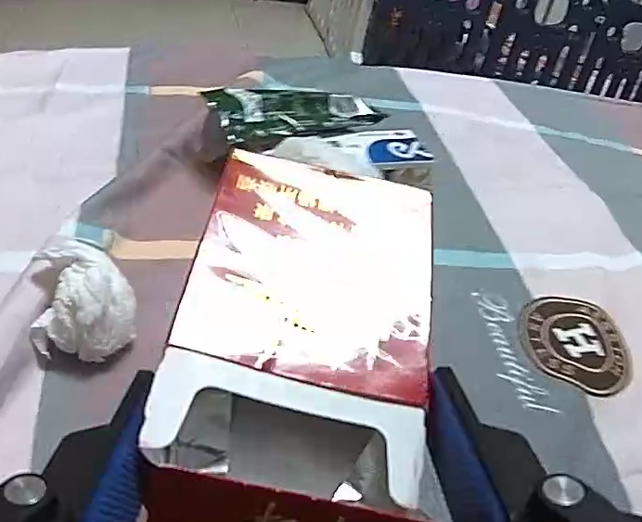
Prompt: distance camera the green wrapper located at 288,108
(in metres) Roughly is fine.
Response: approximately 0.39 m

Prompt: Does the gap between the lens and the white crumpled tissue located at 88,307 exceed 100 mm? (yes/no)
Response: yes

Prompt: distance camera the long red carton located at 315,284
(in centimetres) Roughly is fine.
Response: approximately 12 cm

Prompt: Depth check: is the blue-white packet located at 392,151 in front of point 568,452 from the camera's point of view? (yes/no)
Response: no

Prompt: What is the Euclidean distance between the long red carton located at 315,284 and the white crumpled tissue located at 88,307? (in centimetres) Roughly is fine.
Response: approximately 14 cm

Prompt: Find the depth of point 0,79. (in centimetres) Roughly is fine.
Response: approximately 41 cm

